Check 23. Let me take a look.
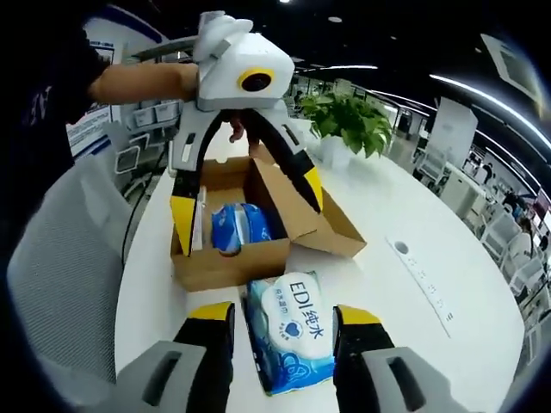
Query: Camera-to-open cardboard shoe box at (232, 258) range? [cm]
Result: It's roughly 21.4 cm from the lens.
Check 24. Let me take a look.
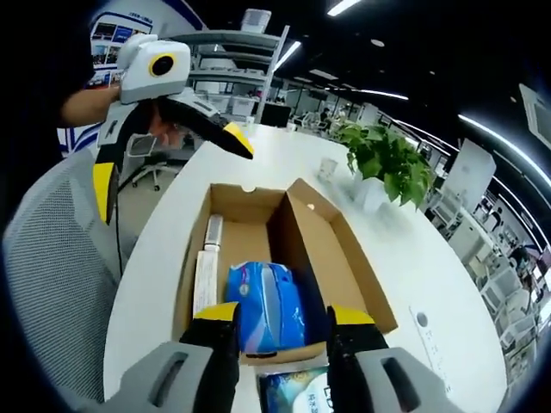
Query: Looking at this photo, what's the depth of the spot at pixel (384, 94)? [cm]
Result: 384.3 cm from the camera.
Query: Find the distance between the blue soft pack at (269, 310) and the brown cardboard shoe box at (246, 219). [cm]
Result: The distance is about 23.3 cm.
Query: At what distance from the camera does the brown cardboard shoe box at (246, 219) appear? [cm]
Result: It's 38.8 cm away.
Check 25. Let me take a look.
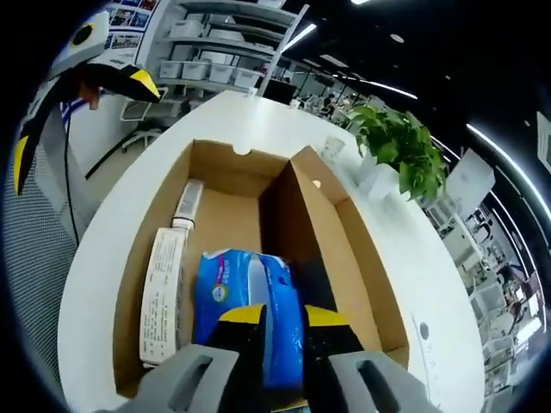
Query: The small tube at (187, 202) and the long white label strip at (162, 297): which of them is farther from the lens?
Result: The small tube is more distant.
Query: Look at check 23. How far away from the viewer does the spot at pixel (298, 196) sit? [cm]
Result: About 39.3 cm.
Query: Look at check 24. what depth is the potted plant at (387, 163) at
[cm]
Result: The potted plant at (387, 163) sits about 47.3 cm away.
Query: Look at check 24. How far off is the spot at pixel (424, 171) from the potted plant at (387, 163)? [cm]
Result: About 14.0 cm, straight-line.
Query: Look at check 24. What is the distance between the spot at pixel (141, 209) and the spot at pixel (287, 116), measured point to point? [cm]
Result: Approximately 227.6 cm.
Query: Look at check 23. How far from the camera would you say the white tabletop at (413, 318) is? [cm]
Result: It's 23.0 cm away.
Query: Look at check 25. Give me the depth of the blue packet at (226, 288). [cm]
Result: The blue packet at (226, 288) sits about 13.5 cm away.
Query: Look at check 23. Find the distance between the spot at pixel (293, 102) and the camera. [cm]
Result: Approximately 536.1 cm.
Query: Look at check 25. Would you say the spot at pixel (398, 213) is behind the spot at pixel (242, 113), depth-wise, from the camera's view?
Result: No.
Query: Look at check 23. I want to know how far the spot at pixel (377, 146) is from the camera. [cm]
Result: Approximately 52.9 cm.
